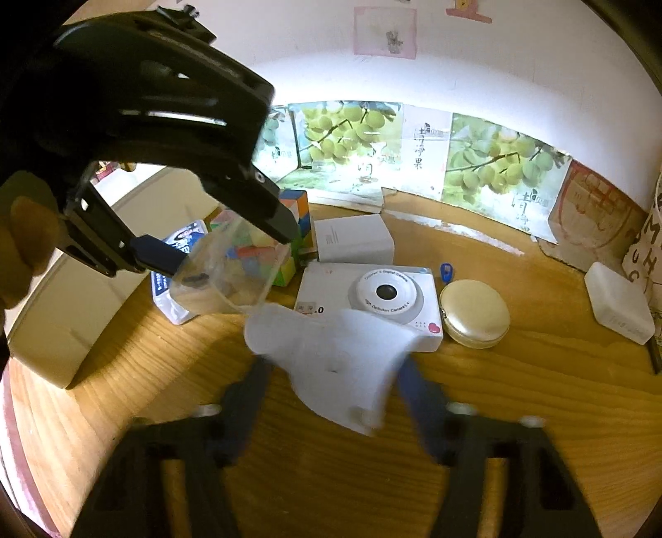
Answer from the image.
Given point (332, 262) and point (234, 356), the farther one from the lens is point (332, 262).
Given point (479, 229) and point (344, 439), the farther one from the lens is point (479, 229).
Given point (401, 421) and point (395, 284), the farther one from the lens is point (395, 284).
From point (152, 324) to point (344, 439) it is one hundred seventy-two millimetres.
The depth of point (152, 324) is one hundred seventy millimetres.
From point (479, 229) to point (395, 284) it is one hundred fifty-one millimetres.
